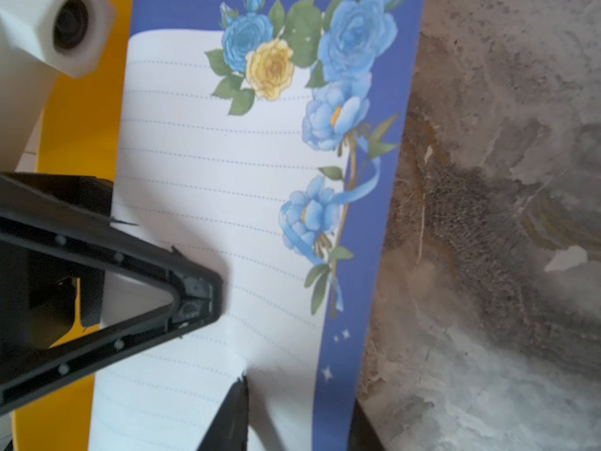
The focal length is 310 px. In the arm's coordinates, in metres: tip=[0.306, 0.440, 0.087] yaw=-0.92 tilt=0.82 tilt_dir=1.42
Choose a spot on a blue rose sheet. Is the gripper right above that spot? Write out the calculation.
Blue rose sheet: pixel (270, 61)
Where the gripper would land: (293, 399)
Error right in the picture: about 0.002 m
Error up in the picture: about 0.093 m
Picture right, in the arm's axes = (cos(yaw), sin(yaw)) = (cos(-0.92), sin(-0.92)) = (0.606, -0.796)
Picture up, in the arm's axes = (-sin(yaw), cos(yaw)) = (0.796, 0.606)
Move = error right * picture right + error up * picture up = 0.002 * (0.606, -0.796) + 0.093 * (0.796, 0.606) = (0.075, 0.055) m
Target = tip + move = (0.306, 0.440) + (0.075, 0.055) = (0.381, 0.495) m
Distance to move = sqrt(0.075^2 + 0.055^2) = 0.093 m
Lined up (within 0.02 m)? 0.093 >= 0.02, so no
